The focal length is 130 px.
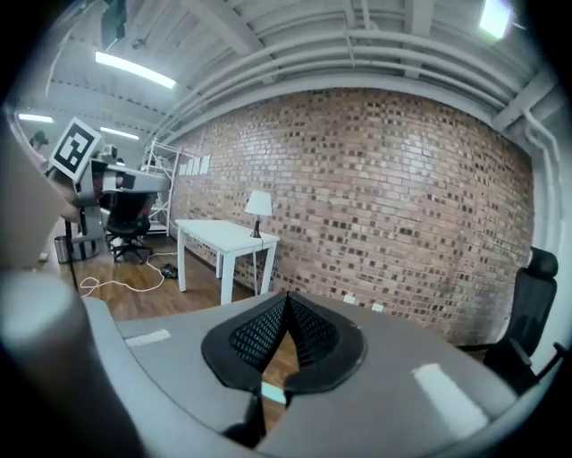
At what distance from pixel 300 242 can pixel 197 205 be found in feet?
5.815

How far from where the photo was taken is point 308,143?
1.139 metres

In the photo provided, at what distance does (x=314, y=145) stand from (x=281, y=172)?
1.321 ft

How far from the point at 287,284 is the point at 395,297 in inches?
38.51

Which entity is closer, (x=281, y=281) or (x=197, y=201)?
(x=281, y=281)

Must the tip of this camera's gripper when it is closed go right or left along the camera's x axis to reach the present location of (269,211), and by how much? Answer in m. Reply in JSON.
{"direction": "left", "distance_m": 0.144}

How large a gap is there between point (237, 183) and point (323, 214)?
1069mm

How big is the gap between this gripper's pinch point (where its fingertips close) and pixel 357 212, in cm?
106.1

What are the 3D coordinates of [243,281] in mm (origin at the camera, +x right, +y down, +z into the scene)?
(-535, 662, 1489)

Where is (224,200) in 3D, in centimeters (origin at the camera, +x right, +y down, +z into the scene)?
(-80.7, -31.6, 159.5)

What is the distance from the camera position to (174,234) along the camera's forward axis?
2.289 metres

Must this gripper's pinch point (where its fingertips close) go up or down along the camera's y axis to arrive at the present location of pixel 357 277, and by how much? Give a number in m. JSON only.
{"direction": "down", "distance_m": 0.376}

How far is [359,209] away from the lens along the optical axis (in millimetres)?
989

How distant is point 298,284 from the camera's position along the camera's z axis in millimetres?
1207

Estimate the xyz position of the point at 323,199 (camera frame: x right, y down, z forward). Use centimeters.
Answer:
(29.9, -21.9, 110.5)

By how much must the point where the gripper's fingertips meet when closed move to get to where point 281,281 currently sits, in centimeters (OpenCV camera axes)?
(-6.8, 50.2, 117.8)

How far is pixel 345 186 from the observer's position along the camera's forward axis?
40.46 inches

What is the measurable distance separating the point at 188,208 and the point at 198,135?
1.386 metres

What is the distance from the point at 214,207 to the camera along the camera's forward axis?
5.523ft

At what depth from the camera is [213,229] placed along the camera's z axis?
108.7cm

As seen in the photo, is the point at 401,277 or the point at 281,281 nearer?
the point at 401,277

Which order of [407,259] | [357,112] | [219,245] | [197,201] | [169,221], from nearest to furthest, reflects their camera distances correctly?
[219,245] → [407,259] → [357,112] → [197,201] → [169,221]

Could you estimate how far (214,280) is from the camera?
1517 mm

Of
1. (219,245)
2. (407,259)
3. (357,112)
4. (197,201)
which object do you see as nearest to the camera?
(219,245)

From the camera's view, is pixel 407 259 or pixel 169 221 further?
pixel 169 221

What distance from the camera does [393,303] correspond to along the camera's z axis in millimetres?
860

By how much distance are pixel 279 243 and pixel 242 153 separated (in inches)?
45.80
